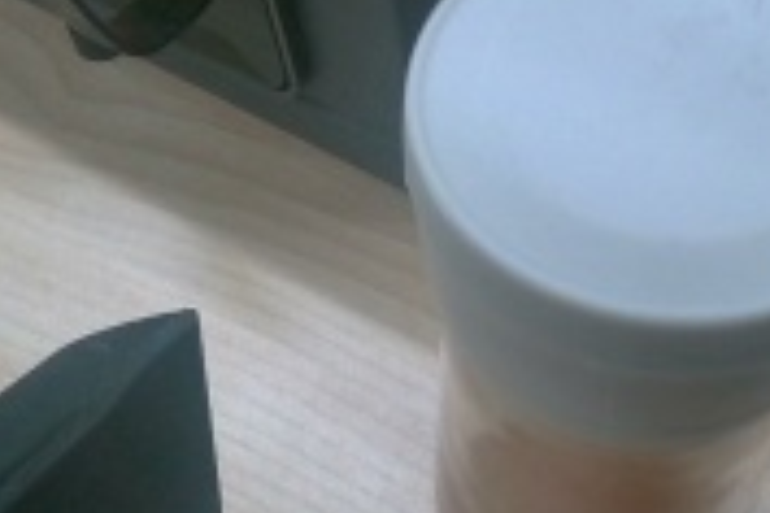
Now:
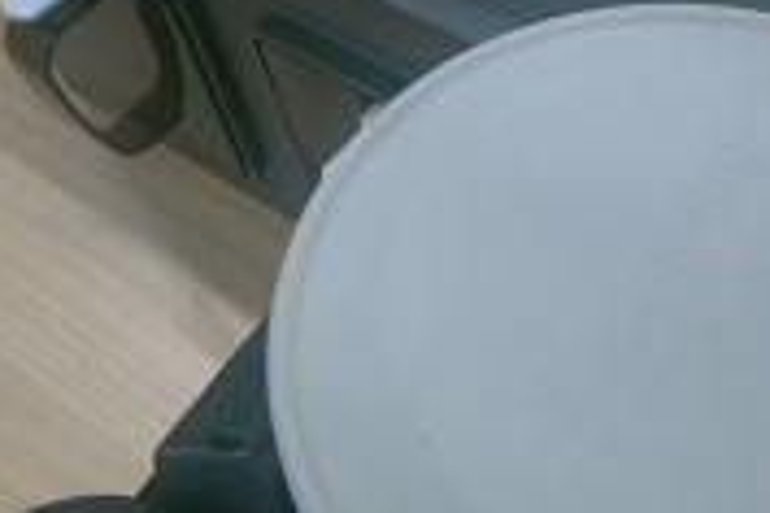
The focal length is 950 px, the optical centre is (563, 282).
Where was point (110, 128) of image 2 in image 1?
out of view
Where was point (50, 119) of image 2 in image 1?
out of view
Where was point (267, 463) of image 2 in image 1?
on the gripper
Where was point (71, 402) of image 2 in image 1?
out of view
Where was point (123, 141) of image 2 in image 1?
out of view
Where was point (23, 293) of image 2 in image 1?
out of view
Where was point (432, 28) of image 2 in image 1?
out of view
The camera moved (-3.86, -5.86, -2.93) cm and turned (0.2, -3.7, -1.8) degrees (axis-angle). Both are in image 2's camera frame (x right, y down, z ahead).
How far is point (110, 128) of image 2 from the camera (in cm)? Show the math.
In image 1: out of view, so can't triangulate
Depth ≈ 26.9 cm
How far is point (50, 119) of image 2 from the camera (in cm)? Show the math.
In image 1: out of view, so can't triangulate
Depth ≈ 32.8 cm
